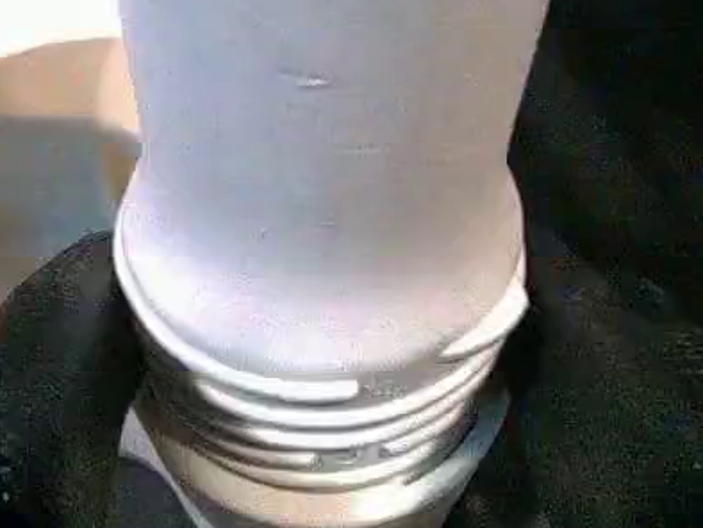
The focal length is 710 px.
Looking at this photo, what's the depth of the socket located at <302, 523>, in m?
I'd estimate 0.095 meters.
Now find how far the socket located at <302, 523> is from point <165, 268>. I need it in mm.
Just about 40 millimeters.
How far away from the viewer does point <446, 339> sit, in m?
It's roughly 0.084 meters from the lens.
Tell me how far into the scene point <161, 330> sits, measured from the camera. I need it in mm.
Around 82 millimeters.
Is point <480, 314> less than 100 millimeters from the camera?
Yes.
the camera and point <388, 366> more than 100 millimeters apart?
No.
